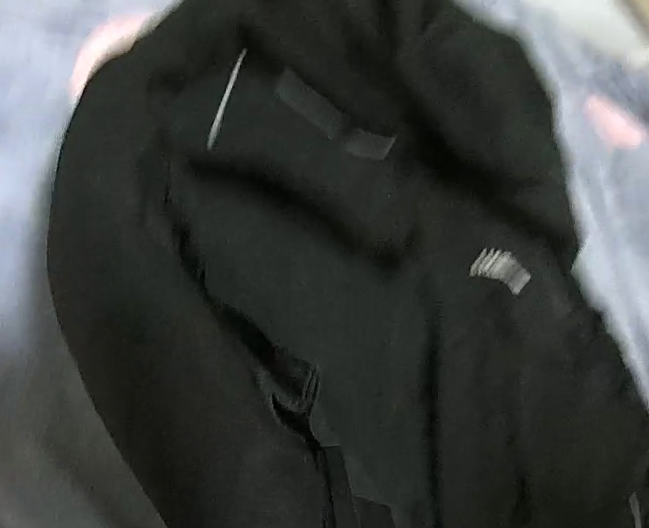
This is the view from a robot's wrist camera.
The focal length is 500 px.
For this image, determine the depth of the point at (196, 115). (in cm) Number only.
27.0
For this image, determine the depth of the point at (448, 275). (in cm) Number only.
36.1
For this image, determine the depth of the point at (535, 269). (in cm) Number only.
44.7
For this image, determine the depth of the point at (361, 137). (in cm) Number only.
35.0
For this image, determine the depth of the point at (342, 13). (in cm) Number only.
38.2
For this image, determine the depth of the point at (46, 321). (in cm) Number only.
20.0
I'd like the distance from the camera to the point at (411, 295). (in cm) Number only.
33.1
